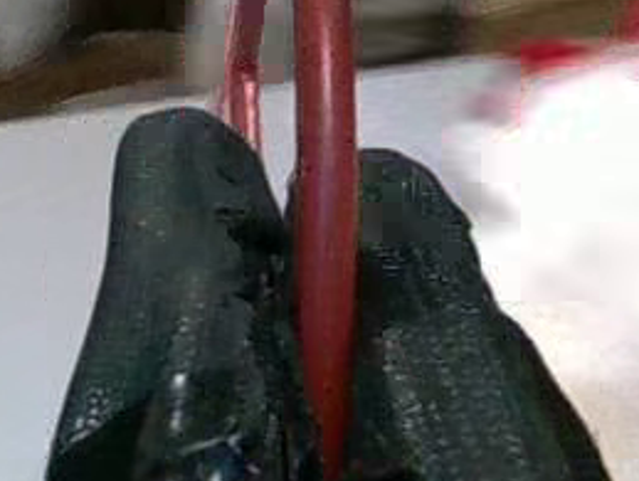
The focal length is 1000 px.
Q: Camera-to-point at (141, 141) range? Measure in cm.
A: Roughly 8.6 centimetres.
Q: Quick sanity check: the point at (317, 349) more than 10 centimetres out from the camera? Reply YES or NO.
A: NO.
Q: Tell me the distance from the viewpoint to the point at (334, 173). Measure in cm.
A: Roughly 7.3 centimetres.
Q: Camera distance of the point at (114, 415)? Measure in cm.
A: Roughly 6.1 centimetres.
Q: What distance separates the point at (440, 383) from the camera? Measure in cm.
A: Roughly 6.5 centimetres.
